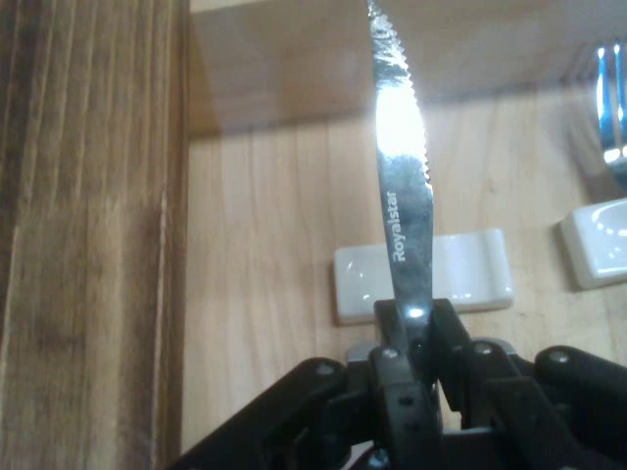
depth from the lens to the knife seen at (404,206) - 6.7 in
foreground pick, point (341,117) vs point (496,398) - Point (496,398)
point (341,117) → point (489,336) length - 5.0 in
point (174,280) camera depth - 6.9 in
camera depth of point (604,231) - 9.4 in
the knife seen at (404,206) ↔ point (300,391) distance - 2.7 in
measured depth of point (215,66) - 10.0 in
